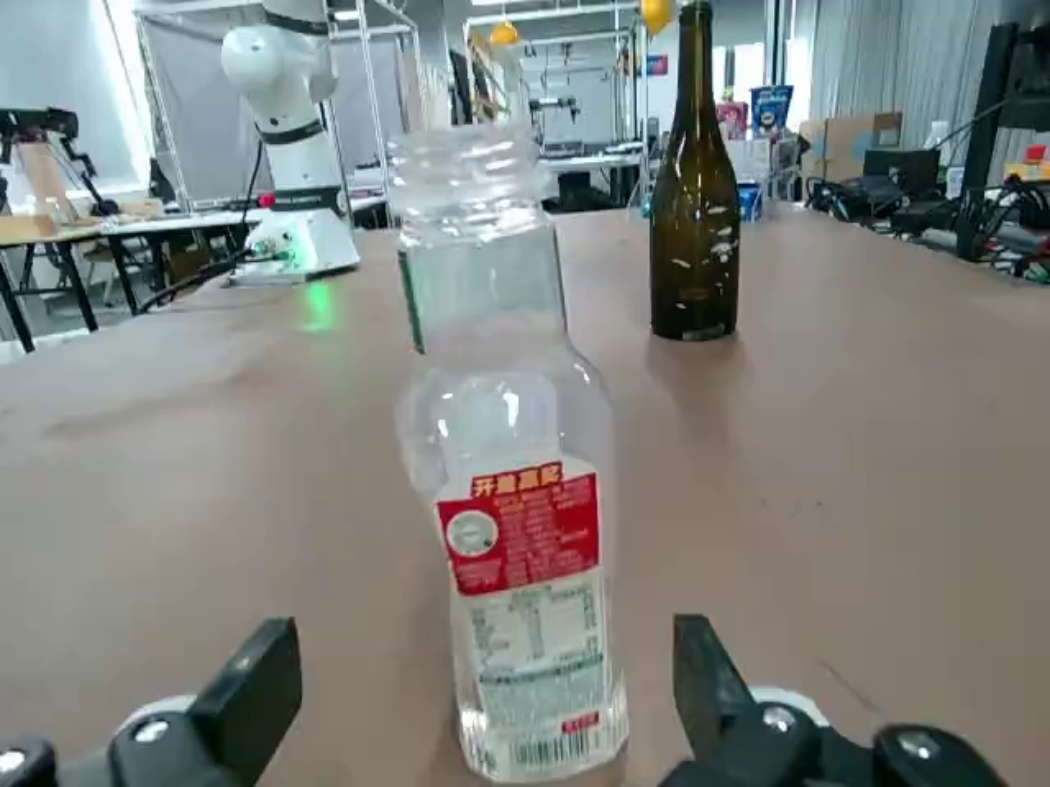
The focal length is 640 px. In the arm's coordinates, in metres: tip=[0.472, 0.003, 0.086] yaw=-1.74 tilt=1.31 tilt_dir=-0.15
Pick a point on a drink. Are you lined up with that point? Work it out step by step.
Drink: pixel (504, 413)
Going straight down, the gripper lands: below the picture
Gap right in the picture ≈ 0.006 m
Gap up in the picture ≈ 0.017 m
Picture right, in the arm's axes = (cos(yaw), sin(yaw)) = (cos(-1.74), sin(-1.74)) = (-0.168, -0.986)
Picture up, in the arm's axes = (-sin(yaw), cos(yaw)) = (0.986, -0.168)
Move = gap right × picture right + gap up × picture up = 0.006 × (-0.168, -0.986) + 0.017 × (0.986, -0.168) = (0.016, -0.009) m
New position = tip + move = (0.472, 0.003) + (0.016, -0.009) = (0.488, -0.006) m
Distance to move = √(0.016² + (-0.009)²) = 0.018 m
Lined up (within 0.02 m)? 0.018 < 0.02, so yes
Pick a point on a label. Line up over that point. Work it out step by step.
Label: pixel (522, 540)
Going straight down, the gripper lands: below the picture
Gap right in the picture ≈ 0.008 m
Gap up in the picture ≈ 0.014 m
Picture right, in the arm's axes = (cos(yaw), sin(yaw)) = (cos(-1.74), sin(-1.74)) = (-0.168, -0.986)
Picture up, in the arm's axes = (-sin(yaw), cos(yaw)) = (0.986, -0.168)
Move = gap right × picture right + gap up × picture up = 0.008 × (-0.168, -0.986) + 0.014 × (0.986, -0.168) = (0.012, -0.010) m
New position = tip + move = (0.472, 0.003) + (0.012, -0.010) = (0.484, -0.007) m
Distance to move = √(0.012² + (-0.010)²) = 0.016 m
Lined up already (within 0.02 m)? 0.016 < 0.02, so yes
